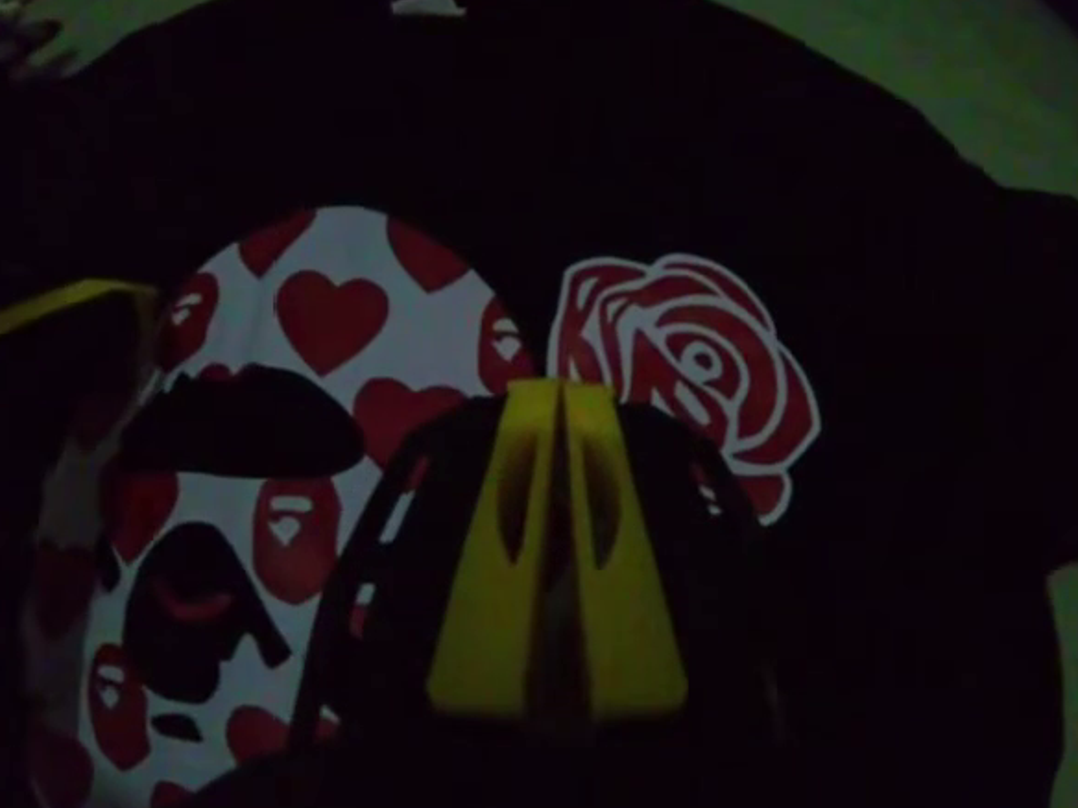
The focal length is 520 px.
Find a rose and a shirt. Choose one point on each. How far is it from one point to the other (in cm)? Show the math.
Rose: pixel (691, 356), depth ≈ 21.8 cm
Shirt: pixel (885, 248), depth ≈ 24.2 cm
Difference across the image ≈ 13.3 cm
Depth difference = 24.2 − 21.8 = 2.4 cm
Total distance = √(difference across the image² + depth difference²) = √(13.3² + 2.4²) = 13.5 cm
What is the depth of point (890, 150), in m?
0.27
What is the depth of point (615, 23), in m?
0.28
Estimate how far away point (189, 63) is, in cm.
24.8
